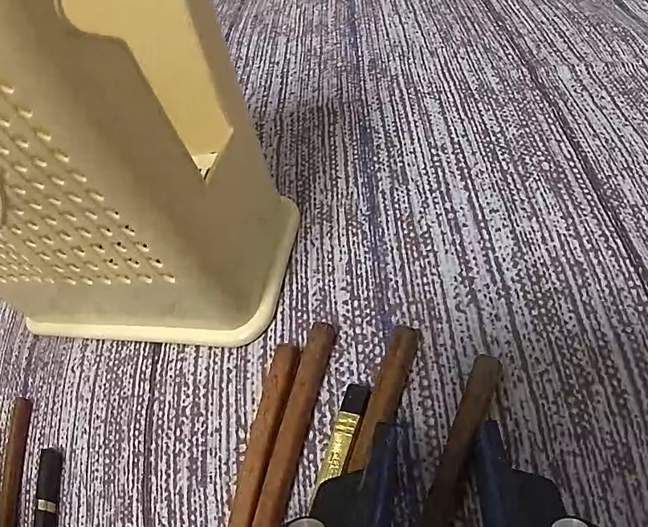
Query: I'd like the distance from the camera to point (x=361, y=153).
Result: 20.0 centimetres.
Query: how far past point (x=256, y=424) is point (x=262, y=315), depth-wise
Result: 2.3 centimetres.
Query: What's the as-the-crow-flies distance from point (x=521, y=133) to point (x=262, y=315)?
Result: 12.2 centimetres.
